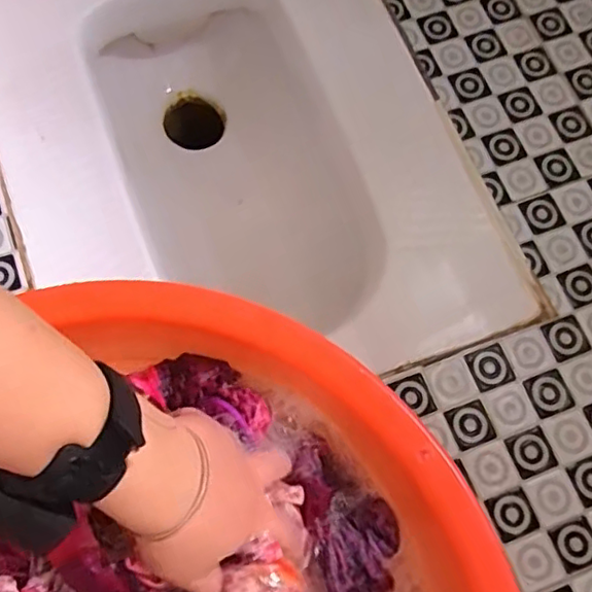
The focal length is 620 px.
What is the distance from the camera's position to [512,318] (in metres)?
0.552

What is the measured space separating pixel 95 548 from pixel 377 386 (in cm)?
18.3

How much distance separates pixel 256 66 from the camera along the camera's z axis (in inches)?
27.92

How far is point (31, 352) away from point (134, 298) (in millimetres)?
154

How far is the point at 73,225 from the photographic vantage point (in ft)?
2.123

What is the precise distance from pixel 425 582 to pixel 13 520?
0.852 ft

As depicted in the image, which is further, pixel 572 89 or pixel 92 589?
pixel 572 89

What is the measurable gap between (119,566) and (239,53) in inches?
22.16

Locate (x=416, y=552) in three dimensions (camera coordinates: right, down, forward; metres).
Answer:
(0.077, 0.166, 0.418)

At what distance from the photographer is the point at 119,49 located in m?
0.688

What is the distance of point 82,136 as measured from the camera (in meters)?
0.582

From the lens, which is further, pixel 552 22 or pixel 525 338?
pixel 552 22

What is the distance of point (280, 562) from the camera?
14.94 inches

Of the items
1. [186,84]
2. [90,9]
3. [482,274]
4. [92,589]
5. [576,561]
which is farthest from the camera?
[186,84]

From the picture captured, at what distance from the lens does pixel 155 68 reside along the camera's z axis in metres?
0.728

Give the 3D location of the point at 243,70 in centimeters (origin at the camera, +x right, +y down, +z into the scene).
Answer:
(-6.2, -26.6, 72.1)

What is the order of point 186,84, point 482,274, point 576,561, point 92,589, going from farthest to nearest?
point 186,84
point 482,274
point 576,561
point 92,589

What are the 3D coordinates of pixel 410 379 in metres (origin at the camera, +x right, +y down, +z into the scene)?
(0.093, 0.068, 0.525)

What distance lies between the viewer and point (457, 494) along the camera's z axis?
0.373 metres

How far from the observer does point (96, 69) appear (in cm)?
63.3

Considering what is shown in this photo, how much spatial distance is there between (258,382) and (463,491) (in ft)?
0.471

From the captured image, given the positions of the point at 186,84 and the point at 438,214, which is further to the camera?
the point at 186,84

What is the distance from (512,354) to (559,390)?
46mm
